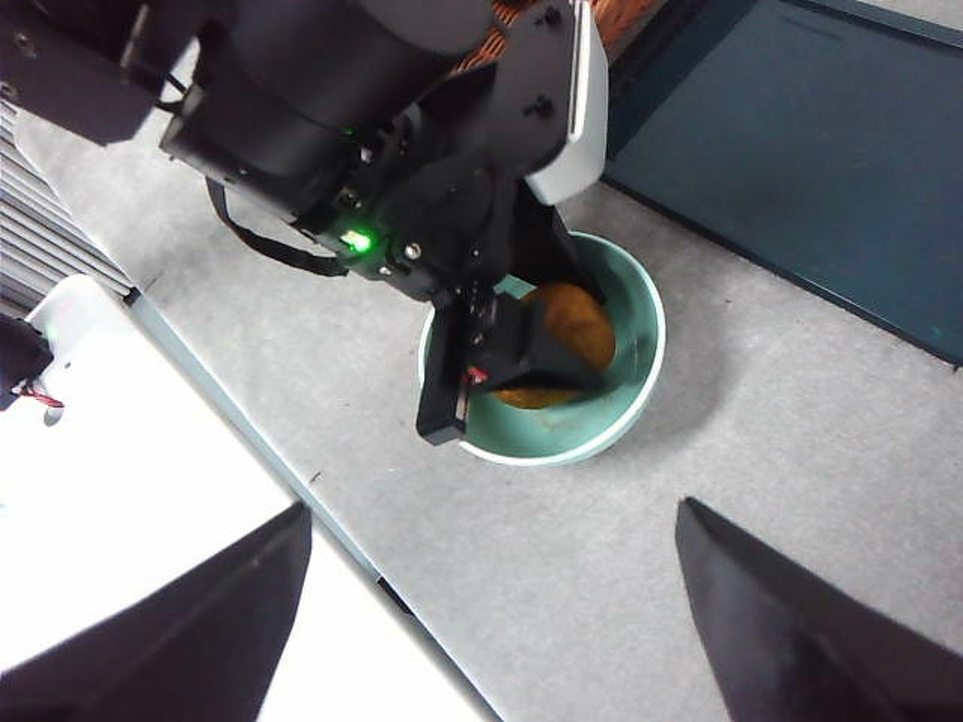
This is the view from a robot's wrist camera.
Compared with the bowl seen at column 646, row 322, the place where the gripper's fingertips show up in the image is lower.
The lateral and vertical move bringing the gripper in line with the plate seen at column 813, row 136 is 17.3 centimeters to the right and 5.1 centimeters up.
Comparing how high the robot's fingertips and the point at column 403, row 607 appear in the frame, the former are higher.
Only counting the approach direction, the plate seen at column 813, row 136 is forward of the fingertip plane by 28.3 centimeters.
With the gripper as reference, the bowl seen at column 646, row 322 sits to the right.
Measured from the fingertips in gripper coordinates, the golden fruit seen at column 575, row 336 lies 3.7 centimeters to the right, 2.9 centimeters down and 18.6 centimeters forward.
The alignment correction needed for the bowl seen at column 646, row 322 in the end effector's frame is 7.1 centimeters to the right and 2.6 centimeters down.
